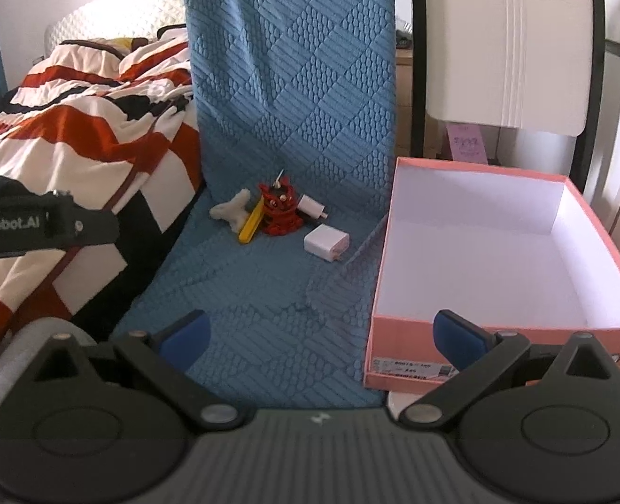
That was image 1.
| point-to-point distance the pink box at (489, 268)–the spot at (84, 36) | 193 centimetres |
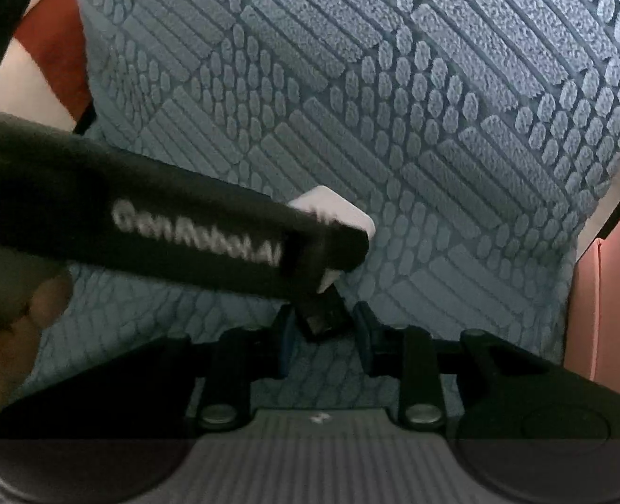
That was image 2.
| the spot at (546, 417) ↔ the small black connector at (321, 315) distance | 12 centimetres |
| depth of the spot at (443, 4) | 10 centimetres |
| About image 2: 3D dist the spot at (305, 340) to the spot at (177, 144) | 15 centimetres |
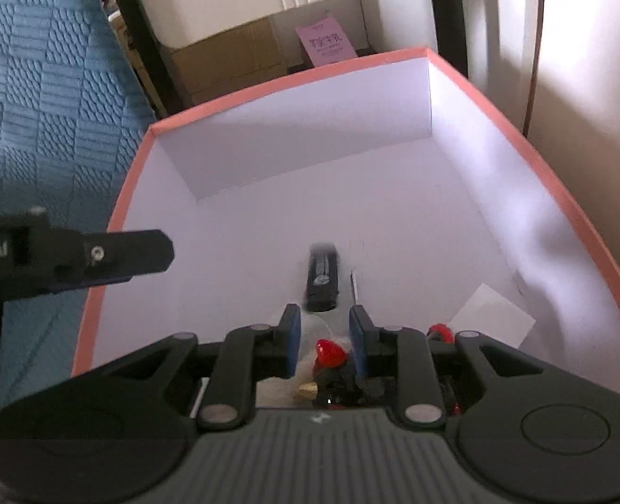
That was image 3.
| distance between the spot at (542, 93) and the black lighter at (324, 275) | 31 centimetres |
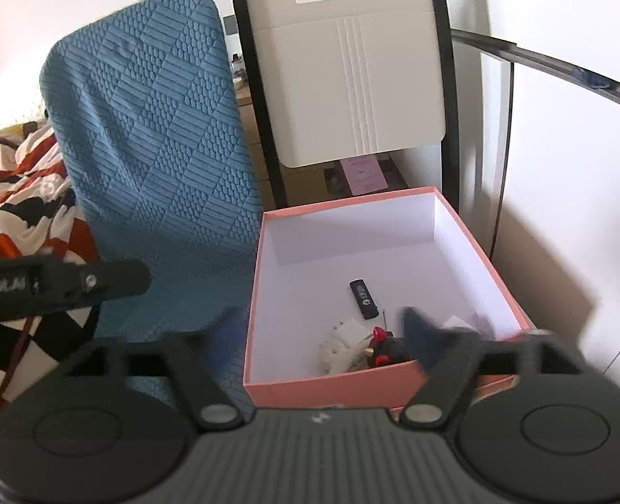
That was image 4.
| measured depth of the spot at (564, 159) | 35 centimetres |
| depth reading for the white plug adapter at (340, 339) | 46 centimetres |
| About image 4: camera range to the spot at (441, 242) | 54 centimetres |
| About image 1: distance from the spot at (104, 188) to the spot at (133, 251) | 11 centimetres |
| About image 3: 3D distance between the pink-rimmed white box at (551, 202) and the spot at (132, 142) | 38 centimetres |
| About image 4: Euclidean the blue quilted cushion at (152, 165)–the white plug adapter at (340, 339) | 40 centimetres |
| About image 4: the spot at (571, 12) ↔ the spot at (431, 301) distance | 44 centimetres |
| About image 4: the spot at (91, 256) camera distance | 59 centimetres |
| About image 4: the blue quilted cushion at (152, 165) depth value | 52 centimetres |
